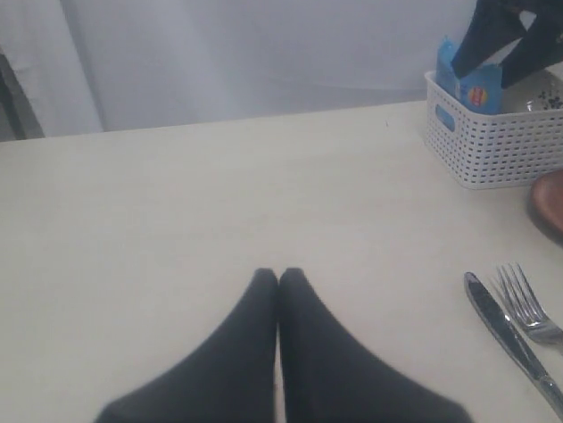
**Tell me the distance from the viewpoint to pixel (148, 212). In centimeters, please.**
Approximately 49.1 centimeters

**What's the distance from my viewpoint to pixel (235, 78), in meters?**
Approximately 0.736 meters

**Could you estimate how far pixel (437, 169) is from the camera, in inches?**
Approximately 20.4 inches

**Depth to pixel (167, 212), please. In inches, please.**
Approximately 19.2 inches

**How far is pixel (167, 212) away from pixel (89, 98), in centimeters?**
Approximately 35.7 centimeters

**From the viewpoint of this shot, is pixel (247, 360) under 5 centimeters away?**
No

